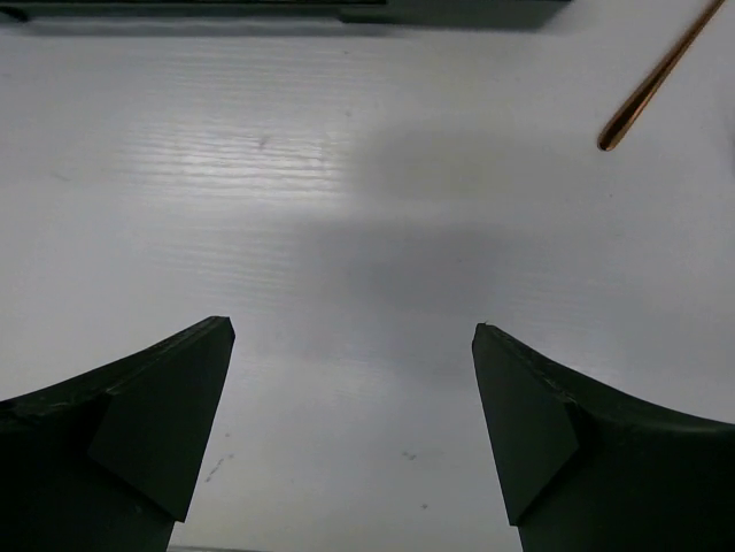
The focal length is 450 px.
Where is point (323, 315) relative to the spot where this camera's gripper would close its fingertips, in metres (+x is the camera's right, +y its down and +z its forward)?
(-0.020, 0.004, 0.121)

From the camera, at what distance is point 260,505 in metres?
0.301

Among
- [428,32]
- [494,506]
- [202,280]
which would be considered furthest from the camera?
[494,506]

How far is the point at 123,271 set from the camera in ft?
0.869

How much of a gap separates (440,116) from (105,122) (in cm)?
18.4

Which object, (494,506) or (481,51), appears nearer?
(481,51)

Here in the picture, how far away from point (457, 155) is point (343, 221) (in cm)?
7.3

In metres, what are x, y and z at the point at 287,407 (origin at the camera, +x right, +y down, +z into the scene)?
(-0.050, 0.080, 0.285)

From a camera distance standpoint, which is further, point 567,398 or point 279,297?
point 279,297

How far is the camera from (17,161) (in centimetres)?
25.1

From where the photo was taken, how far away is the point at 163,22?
9.15 inches

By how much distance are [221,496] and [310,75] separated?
269mm

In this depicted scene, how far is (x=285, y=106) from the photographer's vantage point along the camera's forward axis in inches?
9.58

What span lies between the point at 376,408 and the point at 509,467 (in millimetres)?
179

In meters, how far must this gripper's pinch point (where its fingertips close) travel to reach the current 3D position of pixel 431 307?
0.127

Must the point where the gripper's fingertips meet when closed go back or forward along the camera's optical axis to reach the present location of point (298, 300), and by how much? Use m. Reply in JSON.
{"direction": "forward", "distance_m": 0.119}

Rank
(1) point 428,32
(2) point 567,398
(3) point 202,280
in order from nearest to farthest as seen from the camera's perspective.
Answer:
(2) point 567,398 < (1) point 428,32 < (3) point 202,280

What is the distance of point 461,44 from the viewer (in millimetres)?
235

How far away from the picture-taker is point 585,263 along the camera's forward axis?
26.3 cm

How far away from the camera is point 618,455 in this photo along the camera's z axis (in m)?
0.063

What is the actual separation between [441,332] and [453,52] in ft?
0.512

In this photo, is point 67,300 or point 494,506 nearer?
point 67,300

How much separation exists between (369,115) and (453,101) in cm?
4.6

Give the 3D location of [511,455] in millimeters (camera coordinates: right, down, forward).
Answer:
(35, 43, 109)

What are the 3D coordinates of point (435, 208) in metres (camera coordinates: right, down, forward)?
(0.039, -0.040, 0.256)

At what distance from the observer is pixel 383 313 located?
27.0cm

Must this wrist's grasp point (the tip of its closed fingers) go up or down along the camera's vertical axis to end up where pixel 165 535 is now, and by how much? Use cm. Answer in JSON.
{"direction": "down", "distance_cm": 4.4}
